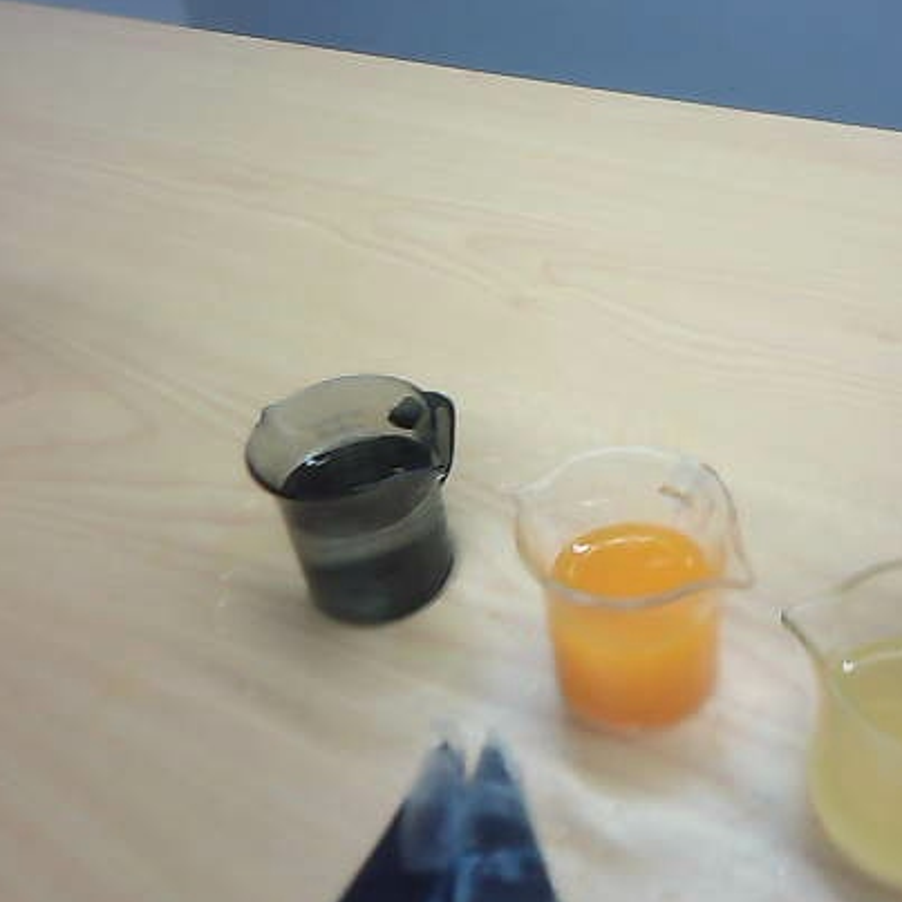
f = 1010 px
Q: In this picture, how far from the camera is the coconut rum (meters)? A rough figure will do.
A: 0.31 m.
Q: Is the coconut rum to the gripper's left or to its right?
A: Left.
